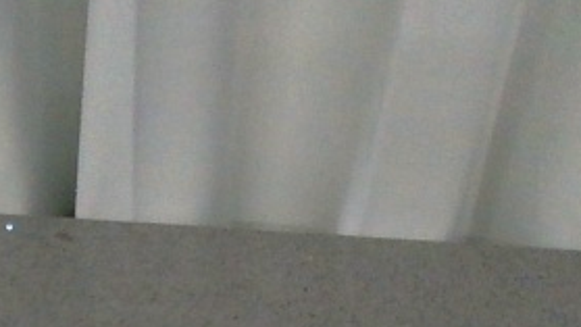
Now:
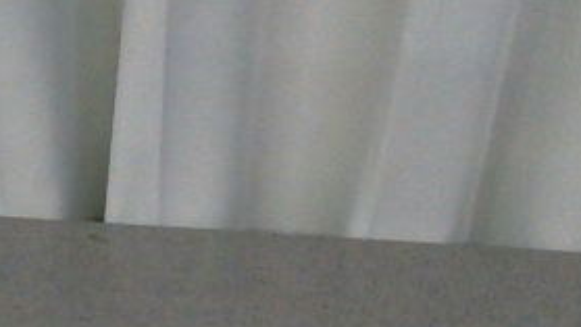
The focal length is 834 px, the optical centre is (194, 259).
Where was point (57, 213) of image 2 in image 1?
[23, 207]
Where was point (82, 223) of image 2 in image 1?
[49, 220]
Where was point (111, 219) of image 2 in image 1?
[81, 214]
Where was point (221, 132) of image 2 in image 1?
[199, 122]
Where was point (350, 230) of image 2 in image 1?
[341, 226]
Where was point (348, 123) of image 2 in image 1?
[339, 112]
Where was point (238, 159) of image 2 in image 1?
[218, 150]
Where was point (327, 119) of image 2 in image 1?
[316, 108]
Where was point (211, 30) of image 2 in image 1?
[186, 10]
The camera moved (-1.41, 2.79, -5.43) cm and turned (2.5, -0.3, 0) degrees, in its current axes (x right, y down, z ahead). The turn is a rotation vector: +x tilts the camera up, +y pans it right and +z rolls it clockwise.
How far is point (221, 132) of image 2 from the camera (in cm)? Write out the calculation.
Match in image 1: (199, 122)
Lens distortion: small
Without the rotation = (199, 122) rotated by (-2.5, 0.3, 0) degrees = (203, 159)
Parallax in y = 159 - 132 = 27 px
Pixels from centre = 159 - 259 = -100 px
Depth = (focal length * move down - pixels from centre * move ahead) / parallax = (834 * 2.79 - (-100) * (-5.43)) / 27 = (2326.86 - 543) / 27 = 1783.86 / 27 = 66.1 cm
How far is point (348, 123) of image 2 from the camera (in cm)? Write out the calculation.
Match in image 1: (339, 112)
Lens distortion: small
Without the rotation = (339, 112) rotated by (-2.5, 0.3, 0) degrees = (343, 149)
Parallax in y = 149 - 123 = 26 px
Pixels from centre = 149 - 259 = -110 px
Depth = (focal length * move down - pixels from centre * move ahead) / parallax = (834 * 2.79 - (-110) * (-5.43)) / 26 = (2326.86 - 597.3) / 26 = 1729.56 / 26 = 66.5 cm
